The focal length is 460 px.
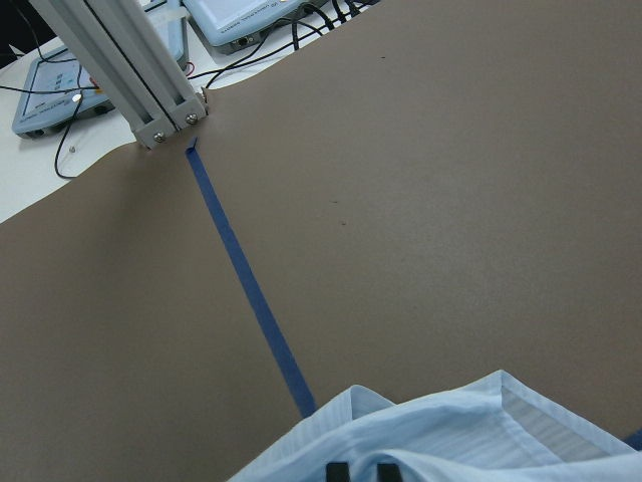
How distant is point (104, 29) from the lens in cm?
34.6

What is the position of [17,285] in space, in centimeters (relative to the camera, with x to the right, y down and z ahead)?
(-25.0, 3.8, 37.9)

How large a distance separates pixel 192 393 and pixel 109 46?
0.261 metres

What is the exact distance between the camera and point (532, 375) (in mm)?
224

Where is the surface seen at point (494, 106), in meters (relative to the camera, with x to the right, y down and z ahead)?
(0.123, -0.094, 0.331)

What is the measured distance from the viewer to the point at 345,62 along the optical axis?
1.362ft

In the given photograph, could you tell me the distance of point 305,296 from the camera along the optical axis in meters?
0.289

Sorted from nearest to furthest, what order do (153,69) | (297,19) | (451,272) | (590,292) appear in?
(590,292)
(451,272)
(153,69)
(297,19)

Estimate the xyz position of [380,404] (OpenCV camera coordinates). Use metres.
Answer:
(0.030, 0.084, 0.236)

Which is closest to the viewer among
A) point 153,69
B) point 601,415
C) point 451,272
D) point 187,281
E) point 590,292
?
point 601,415

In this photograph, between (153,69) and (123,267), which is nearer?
(123,267)

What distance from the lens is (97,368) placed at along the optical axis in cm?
30.7

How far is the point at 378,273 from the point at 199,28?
644 mm

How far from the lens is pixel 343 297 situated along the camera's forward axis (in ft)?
0.920

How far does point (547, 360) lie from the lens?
22.6cm

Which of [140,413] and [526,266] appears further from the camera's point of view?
[140,413]

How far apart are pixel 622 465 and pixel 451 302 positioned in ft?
0.339

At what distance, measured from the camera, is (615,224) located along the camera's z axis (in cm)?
25.5

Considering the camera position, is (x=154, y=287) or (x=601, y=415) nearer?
(x=601, y=415)

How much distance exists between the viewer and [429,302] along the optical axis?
26.2 cm

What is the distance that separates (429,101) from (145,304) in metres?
0.257

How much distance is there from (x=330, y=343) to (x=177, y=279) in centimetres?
12.9

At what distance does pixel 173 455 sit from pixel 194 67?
58.6 cm
